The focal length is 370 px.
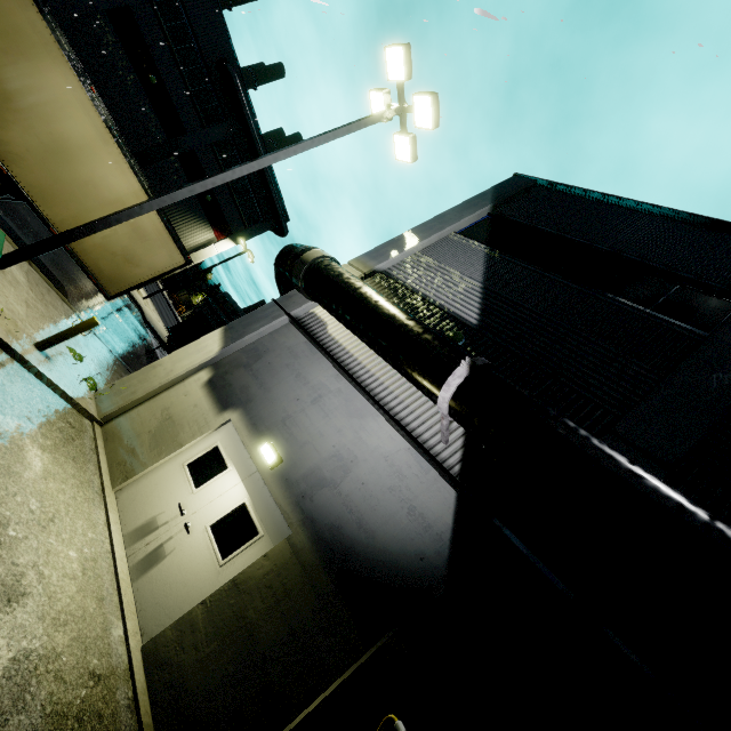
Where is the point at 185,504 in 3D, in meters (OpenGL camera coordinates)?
(-3.29, -2.54, -6.69)

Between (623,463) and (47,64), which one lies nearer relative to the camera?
(623,463)

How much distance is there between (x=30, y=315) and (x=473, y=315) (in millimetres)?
10015

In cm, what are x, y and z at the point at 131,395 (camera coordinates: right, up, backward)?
(-545, -71, -852)

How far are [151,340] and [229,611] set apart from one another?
2269 centimetres

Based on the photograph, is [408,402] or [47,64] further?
[47,64]

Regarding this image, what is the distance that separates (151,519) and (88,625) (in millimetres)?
2070

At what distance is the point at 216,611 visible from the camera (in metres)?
5.32

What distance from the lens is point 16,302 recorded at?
25.7 ft

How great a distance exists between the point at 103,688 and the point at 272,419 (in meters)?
4.40

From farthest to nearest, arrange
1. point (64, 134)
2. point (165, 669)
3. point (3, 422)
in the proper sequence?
point (64, 134) → point (3, 422) → point (165, 669)

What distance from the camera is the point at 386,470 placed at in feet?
21.0

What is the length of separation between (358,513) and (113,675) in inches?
142

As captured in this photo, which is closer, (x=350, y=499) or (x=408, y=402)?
(x=350, y=499)

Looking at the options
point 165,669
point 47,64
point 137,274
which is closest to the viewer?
point 165,669

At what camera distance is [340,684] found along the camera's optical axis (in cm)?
436

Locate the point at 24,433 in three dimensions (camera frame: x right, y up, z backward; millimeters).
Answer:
(-5327, -1062, -5711)

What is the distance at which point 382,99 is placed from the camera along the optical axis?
948 cm

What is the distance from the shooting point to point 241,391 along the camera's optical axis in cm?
833

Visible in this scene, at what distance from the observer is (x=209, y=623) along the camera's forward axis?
5230mm

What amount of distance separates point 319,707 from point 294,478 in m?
3.14

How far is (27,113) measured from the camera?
853 centimetres

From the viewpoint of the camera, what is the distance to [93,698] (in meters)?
4.07
